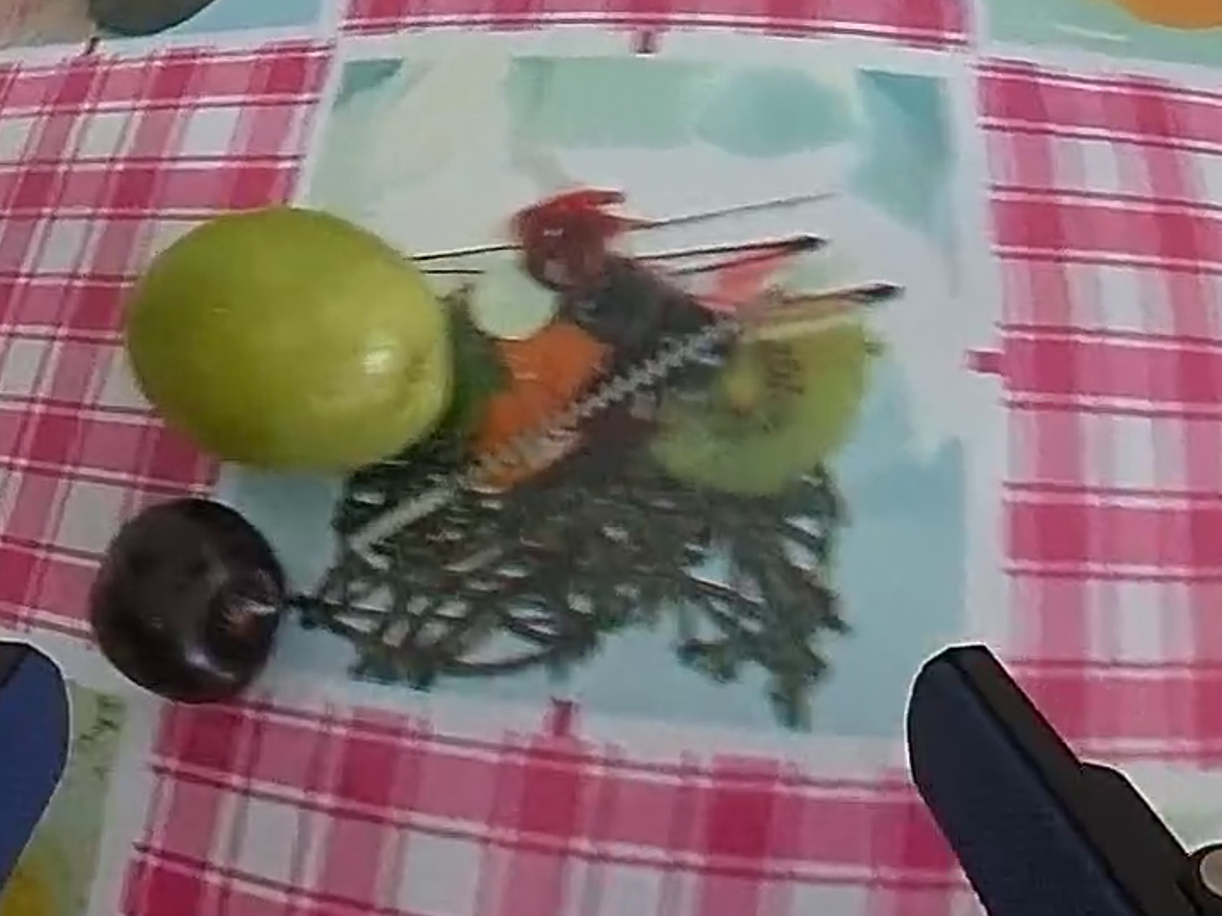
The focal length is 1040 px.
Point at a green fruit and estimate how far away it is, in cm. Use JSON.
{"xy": [281, 332], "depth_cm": 13.8}
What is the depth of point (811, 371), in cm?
15.3
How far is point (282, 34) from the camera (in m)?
0.21
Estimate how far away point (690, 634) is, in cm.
14.0
